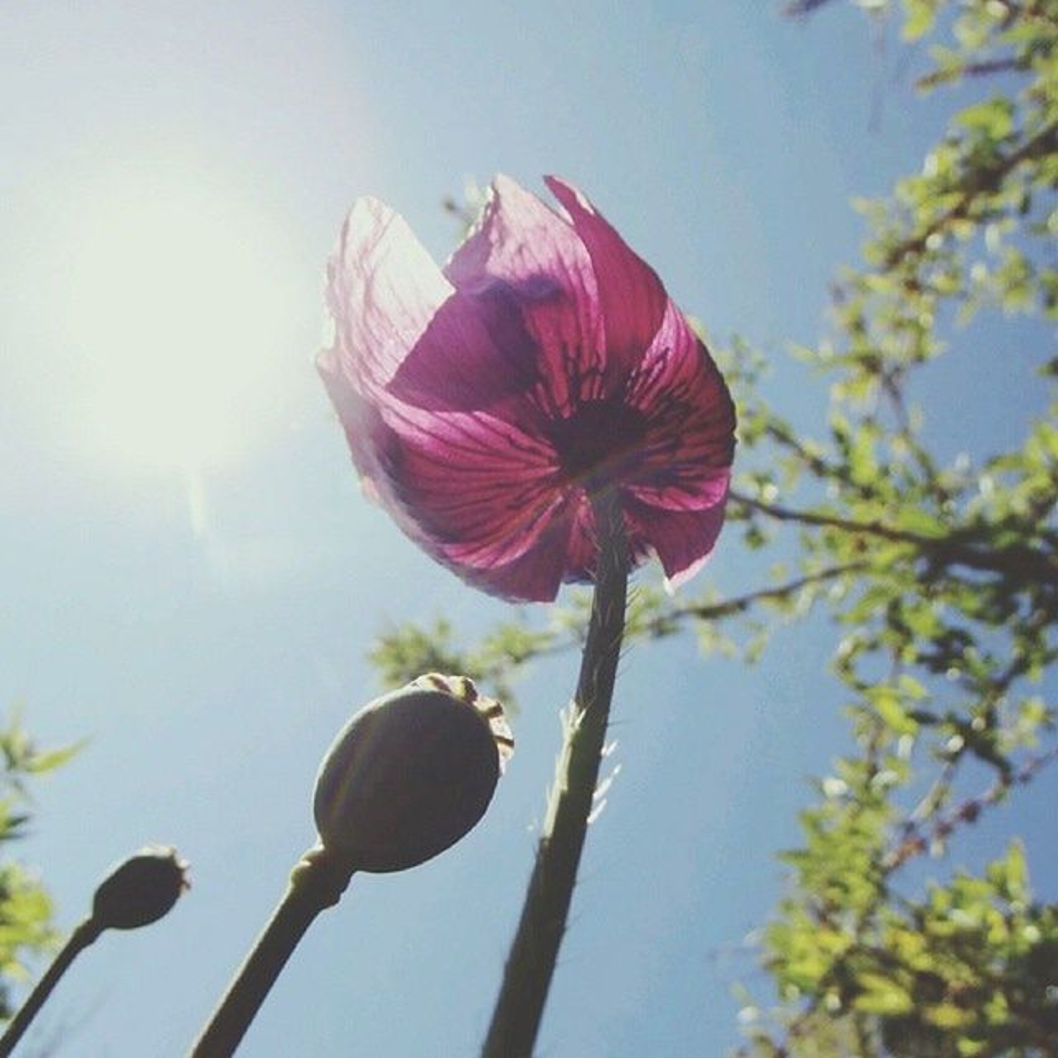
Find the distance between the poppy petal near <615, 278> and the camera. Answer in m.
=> Roughly 0.319 m.
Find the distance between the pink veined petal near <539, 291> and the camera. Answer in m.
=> Roughly 0.328 m.
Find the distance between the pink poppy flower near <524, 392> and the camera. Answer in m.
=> Roughly 0.343 m.
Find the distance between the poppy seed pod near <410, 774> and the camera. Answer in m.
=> Roughly 0.233 m.
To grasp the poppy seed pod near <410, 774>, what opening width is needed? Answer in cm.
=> Looks like 3.3 cm.
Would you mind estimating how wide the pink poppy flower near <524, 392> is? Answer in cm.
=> Probably around 7.8 cm.
